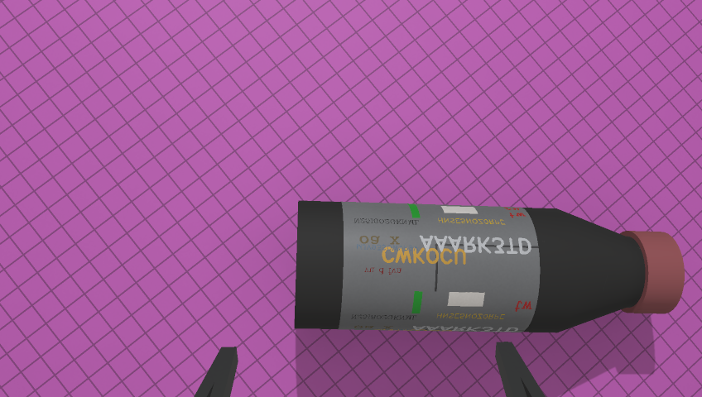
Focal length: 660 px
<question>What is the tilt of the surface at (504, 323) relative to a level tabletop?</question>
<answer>59 deg</answer>
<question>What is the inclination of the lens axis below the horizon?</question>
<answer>81 deg</answer>
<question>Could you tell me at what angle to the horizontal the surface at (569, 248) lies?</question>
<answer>17 deg</answer>
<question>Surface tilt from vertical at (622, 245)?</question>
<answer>49 deg</answer>
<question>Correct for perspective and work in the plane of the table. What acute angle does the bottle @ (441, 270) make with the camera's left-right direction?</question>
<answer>1 deg</answer>
